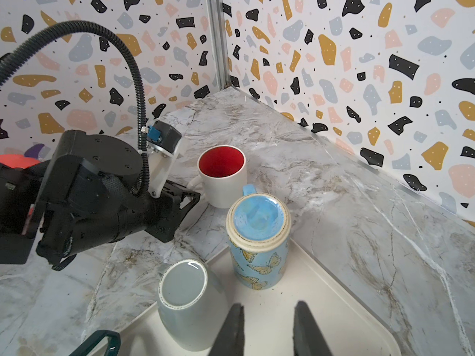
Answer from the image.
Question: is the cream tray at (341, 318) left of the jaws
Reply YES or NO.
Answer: NO.

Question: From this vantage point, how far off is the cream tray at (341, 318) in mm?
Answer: Approximately 341 mm.

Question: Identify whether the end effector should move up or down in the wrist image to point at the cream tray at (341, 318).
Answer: Down.

